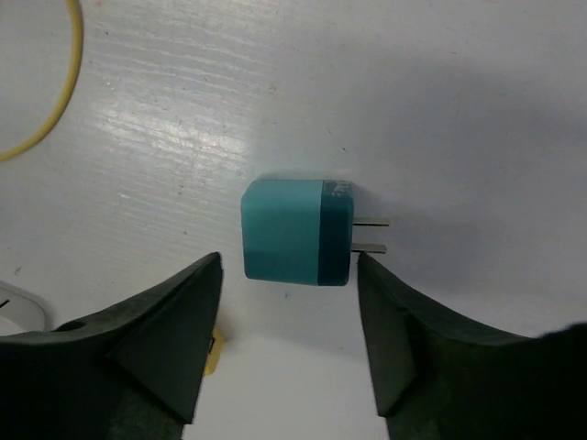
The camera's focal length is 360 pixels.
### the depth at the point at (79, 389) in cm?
5.7

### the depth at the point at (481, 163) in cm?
15.2

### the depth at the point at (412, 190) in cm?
15.9

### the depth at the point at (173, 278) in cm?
11.4

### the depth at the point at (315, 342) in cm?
19.8

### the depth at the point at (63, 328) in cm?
7.6

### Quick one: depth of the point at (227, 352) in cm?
20.5

